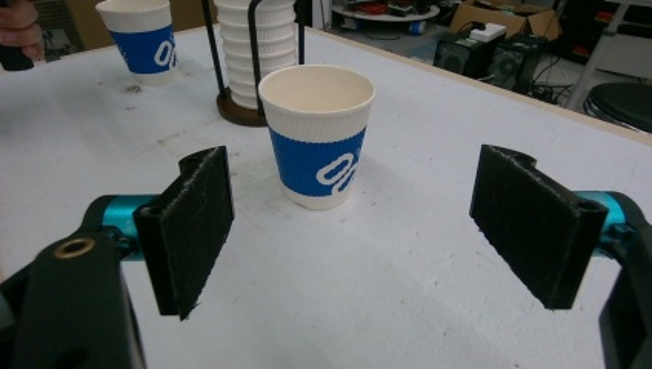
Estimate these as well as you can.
(1) What's the minimum gripper opening that fits around the cup at column 316, row 96?
A) 2.5 inches
B) 1.4 inches
C) 4.4 inches
Solution: A
(2) In this picture, how far from the camera is the cup at column 316, row 96?
A) 10.3 inches
B) 73.1 inches
C) 38.0 inches
D) 19.8 inches
Solution: A
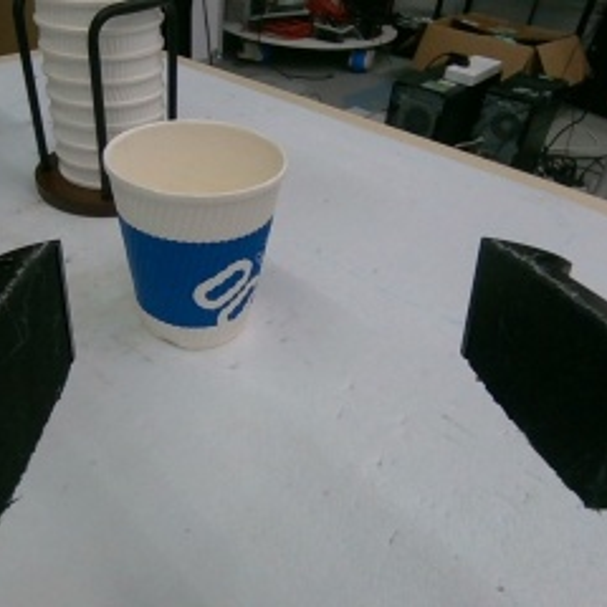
(3) In this picture, how far from the camera is the cup at column 193, row 170?
A) 5.2 inches
B) 2.5 inches
C) 10.8 inches
Solution: C
